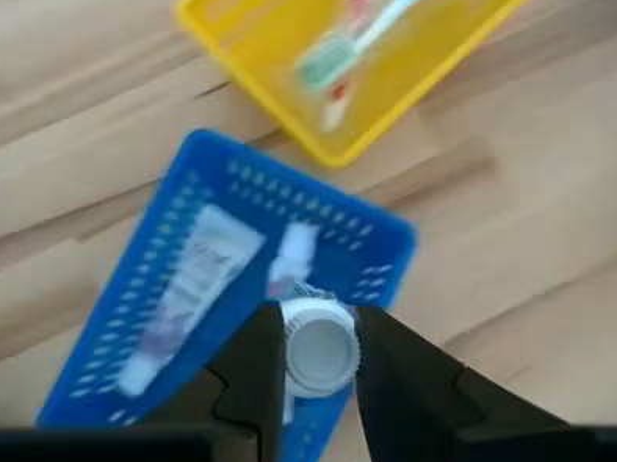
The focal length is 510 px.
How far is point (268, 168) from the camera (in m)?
0.226
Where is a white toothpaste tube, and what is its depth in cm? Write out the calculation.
Position in the image: (223, 243)
Edges: (123, 390), (237, 219)
Apparent span = √((237 - 123)² + (390 - 219)²) = 206 px
Actual span ≈ 10.3 cm
Depth = focal length · actual span / apparent span = 510 · 10.3 / 206 = 25.5 cm
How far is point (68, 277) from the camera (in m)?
0.277
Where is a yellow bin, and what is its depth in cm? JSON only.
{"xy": [267, 2], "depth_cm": 27.0}
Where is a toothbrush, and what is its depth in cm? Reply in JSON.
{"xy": [329, 58], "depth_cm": 25.2}
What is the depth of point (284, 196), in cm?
24.3
